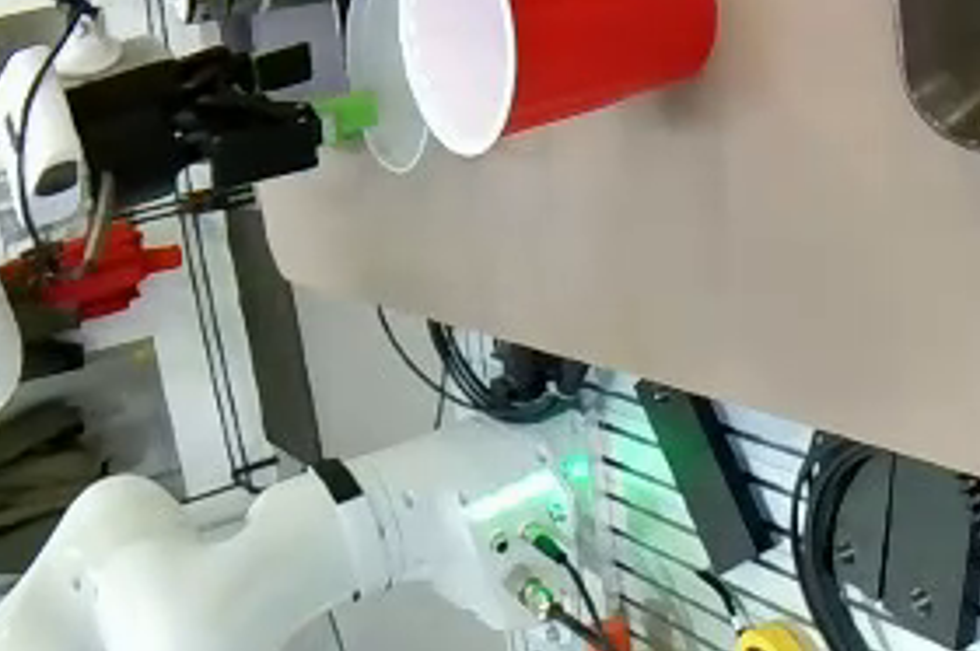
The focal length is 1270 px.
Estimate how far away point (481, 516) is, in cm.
100.5
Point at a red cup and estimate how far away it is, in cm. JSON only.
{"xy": [533, 22], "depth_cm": 43.8}
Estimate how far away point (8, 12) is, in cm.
326.8
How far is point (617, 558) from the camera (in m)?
1.018
